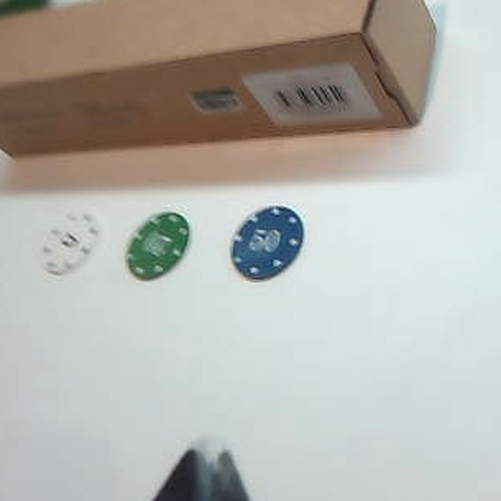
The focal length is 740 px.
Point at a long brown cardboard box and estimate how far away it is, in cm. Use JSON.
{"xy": [309, 41], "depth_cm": 32.7}
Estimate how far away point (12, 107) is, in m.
0.454
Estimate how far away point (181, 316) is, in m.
0.356
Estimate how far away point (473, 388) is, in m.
0.271
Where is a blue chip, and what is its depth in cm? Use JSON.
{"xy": [265, 245], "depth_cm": 35.6}
